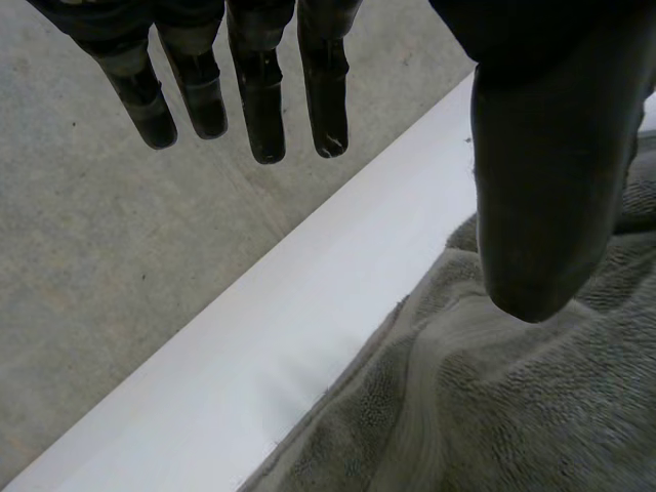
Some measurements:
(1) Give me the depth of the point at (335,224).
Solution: 62.2cm
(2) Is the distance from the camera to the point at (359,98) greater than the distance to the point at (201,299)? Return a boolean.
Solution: true
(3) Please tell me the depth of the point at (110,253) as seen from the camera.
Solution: 57.7cm
